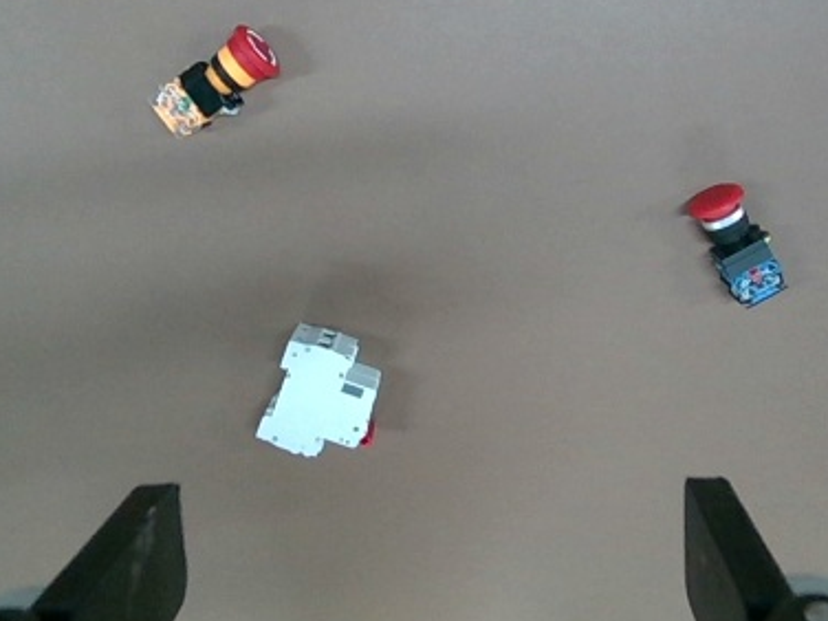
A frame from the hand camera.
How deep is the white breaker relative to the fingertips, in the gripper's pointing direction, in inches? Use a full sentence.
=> The remaining forward travel before the fingers are even with the white breaker is 15.2 inches.
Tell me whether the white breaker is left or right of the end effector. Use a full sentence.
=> Aligning the TCP with the white breaker requires a shift to the left.
